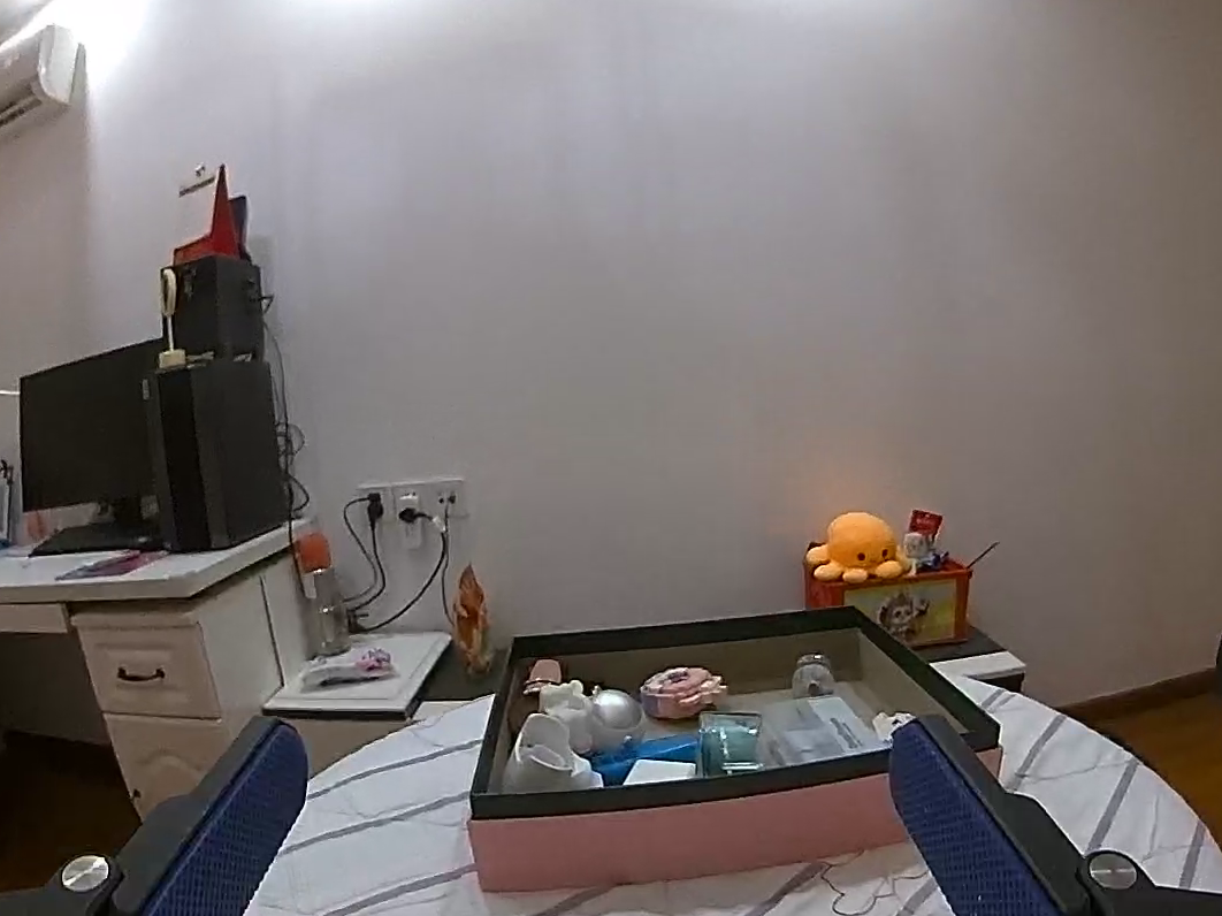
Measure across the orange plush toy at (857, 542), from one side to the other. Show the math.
True span ≈ 14.2 cm
Edges: (857, 512), (857, 584)
Span in pixels = 584 - 512 = 72 px
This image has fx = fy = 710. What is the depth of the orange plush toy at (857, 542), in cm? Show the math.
Depth = focal length * true span / span in pixels = 710 * 14.2 / 72 = 140.0 cm
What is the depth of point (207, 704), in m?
1.072
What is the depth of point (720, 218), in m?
1.433
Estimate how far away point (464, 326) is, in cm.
148.6
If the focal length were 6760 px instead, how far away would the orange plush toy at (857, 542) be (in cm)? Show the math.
Depth = focal length * true span / span in pixels = 6760 * 14.2 / 72 = 1333.2 cm
